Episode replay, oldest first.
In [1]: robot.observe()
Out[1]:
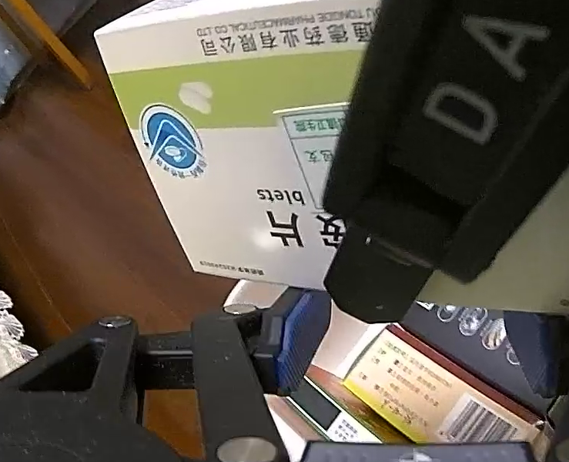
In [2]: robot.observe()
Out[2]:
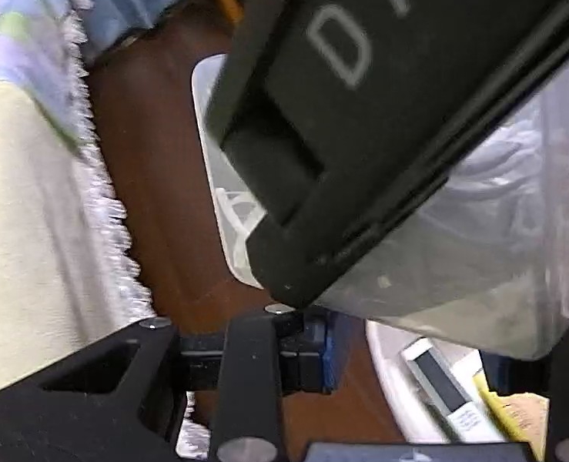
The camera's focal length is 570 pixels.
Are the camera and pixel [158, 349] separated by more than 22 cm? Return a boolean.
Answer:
false
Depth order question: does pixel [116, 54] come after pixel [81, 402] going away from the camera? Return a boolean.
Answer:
true
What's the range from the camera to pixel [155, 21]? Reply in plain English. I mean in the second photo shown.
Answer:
Pixel [155, 21] sits 172 cm from the camera.
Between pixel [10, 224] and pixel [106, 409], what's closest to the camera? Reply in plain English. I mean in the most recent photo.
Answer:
In the depth comparison of pixel [10, 224] and pixel [106, 409], the closer one is pixel [106, 409].
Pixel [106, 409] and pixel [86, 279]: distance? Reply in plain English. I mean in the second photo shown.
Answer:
A string stretched from pixel [106, 409] to pixel [86, 279] would measure 48 cm.
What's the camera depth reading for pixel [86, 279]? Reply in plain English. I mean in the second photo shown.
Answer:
Seen from the camera, pixel [86, 279] lies at a depth of 53 cm.
